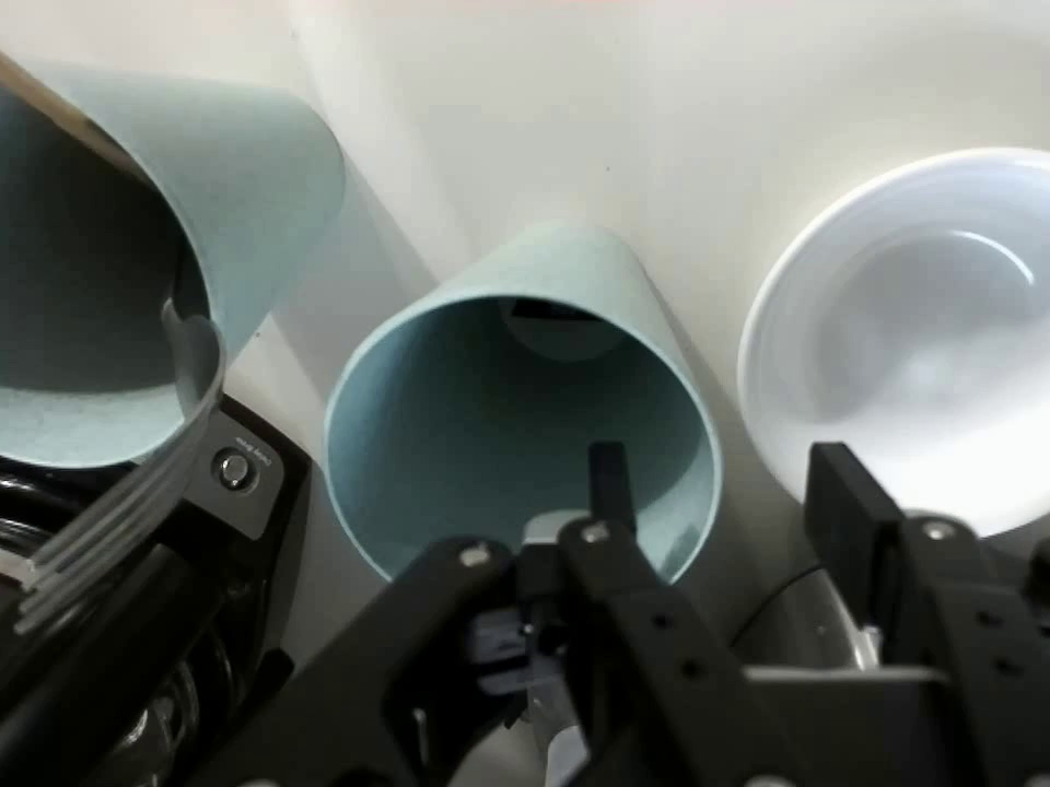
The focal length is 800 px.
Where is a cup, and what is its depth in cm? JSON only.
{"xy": [31, 253], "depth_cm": 21.6}
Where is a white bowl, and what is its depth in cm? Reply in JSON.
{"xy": [965, 329], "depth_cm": 28.1}
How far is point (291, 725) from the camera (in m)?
0.086
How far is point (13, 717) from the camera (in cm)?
20.8
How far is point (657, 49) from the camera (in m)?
0.252
